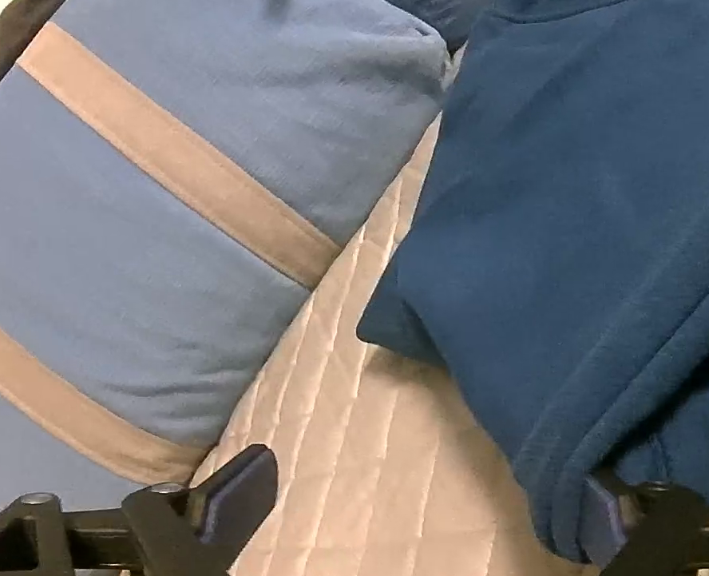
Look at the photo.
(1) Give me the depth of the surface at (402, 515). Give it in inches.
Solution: 9.3
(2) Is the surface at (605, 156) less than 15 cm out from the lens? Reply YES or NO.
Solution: NO
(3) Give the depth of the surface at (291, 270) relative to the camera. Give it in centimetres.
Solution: 42.4
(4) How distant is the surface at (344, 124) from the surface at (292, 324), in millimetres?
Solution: 151
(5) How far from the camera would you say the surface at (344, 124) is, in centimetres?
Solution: 39.9
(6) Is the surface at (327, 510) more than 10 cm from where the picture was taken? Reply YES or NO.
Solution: YES
